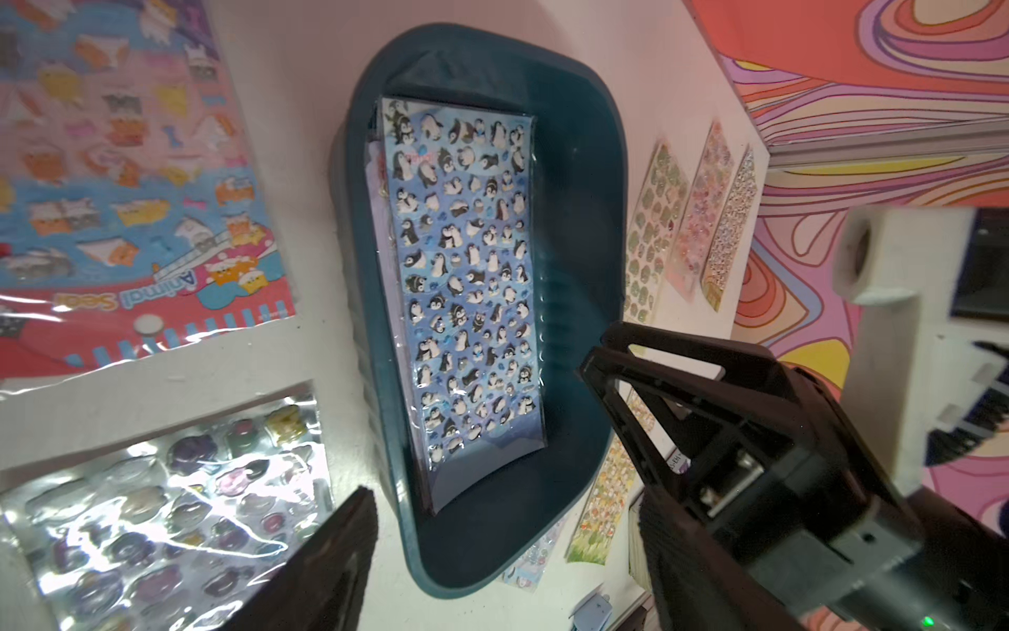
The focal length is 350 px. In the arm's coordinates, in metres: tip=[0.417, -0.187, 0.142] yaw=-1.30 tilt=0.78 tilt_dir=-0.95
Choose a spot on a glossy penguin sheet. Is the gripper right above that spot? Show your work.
Glossy penguin sheet: pixel (155, 533)
Where the gripper would land: (396, 418)
Offset right in the picture ≈ -0.078 m
Offset up in the picture ≈ -0.045 m
Picture right, in the arm's axes = (cos(yaw), sin(yaw)) = (cos(-1.30), sin(-1.30)) = (0.267, -0.964)
Picture up, in the arm's axes = (-sin(yaw), cos(yaw)) = (0.964, 0.267)
Move = offset right × picture right + offset up × picture up = -0.078 × (0.267, -0.964) + (-0.045) × (0.964, 0.267) = (-0.064, 0.063) m
New position = tip + move = (0.417, -0.187) + (-0.064, 0.063) = (0.353, -0.124) m
Distance to move = √((-0.064)² + 0.063²) = 0.090 m
Lined up (within 0.02 m)? 0.090 ≥ 0.02, so no
